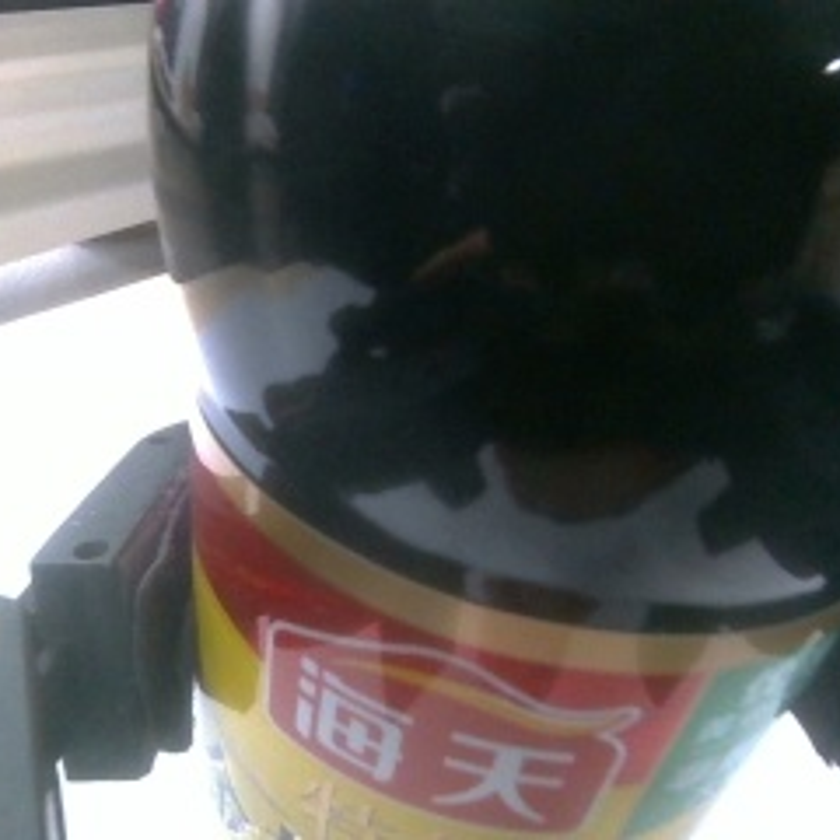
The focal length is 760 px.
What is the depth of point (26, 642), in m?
0.07
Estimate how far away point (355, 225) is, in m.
0.04
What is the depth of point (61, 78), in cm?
130.7
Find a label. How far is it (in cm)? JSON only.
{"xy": [428, 715], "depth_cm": 6.1}
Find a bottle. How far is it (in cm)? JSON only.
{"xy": [645, 278], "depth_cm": 4.2}
